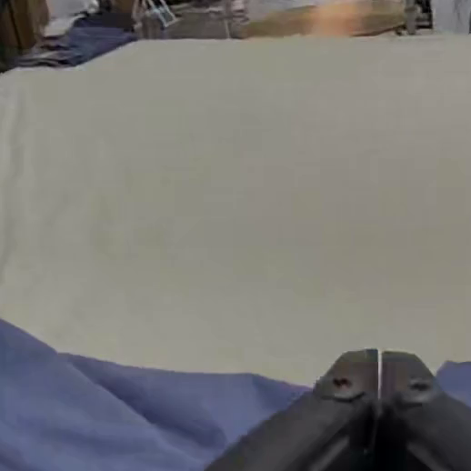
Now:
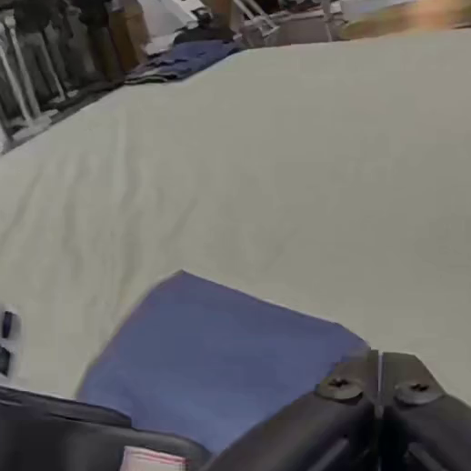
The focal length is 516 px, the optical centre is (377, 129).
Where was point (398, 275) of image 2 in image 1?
[270, 273]
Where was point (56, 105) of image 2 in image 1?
out of view
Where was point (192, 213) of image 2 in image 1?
[74, 201]
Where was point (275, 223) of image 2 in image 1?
[155, 216]
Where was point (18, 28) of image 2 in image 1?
out of view
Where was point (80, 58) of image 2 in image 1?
out of view
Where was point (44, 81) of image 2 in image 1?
out of view
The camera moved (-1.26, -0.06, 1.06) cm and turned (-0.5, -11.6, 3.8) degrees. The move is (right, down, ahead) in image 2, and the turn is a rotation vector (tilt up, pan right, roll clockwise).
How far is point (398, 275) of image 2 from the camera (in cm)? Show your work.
In image 1: (270, 273)
Lens distortion: too large to triangulate
Estimated depth ≈ 40.9 cm
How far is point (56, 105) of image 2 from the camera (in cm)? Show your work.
In image 1: out of view, so can't triangulate
Estimated depth ≈ 437.4 cm
